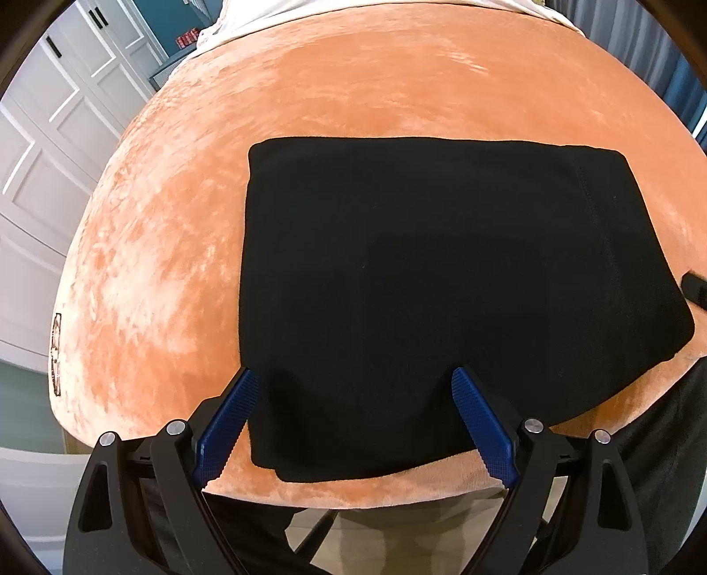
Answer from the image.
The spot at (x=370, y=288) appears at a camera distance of 5.6 inches.
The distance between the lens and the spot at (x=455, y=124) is 8.9 inches.
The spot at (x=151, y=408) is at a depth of 6.9 inches.
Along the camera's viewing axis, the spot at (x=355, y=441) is 5.0 inches out.
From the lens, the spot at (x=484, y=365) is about 5.0 inches away.
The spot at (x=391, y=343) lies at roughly 5.3 inches from the camera.
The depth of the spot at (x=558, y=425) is 4.5 inches.
